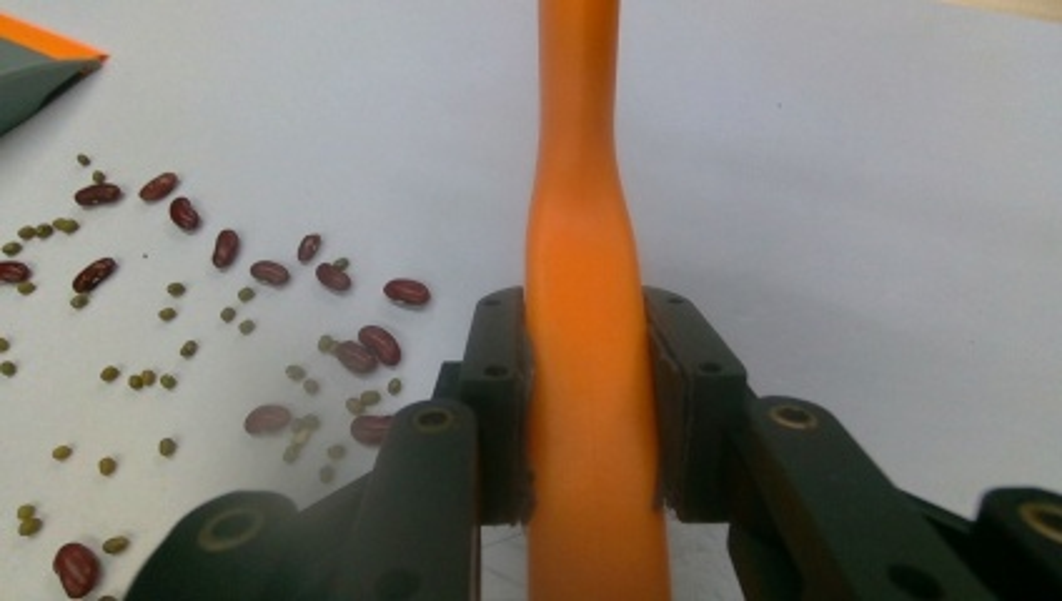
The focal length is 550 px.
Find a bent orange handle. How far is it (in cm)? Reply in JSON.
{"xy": [594, 529], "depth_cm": 7.6}
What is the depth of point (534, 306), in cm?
9.0
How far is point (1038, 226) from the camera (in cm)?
17.9
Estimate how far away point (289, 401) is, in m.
0.172
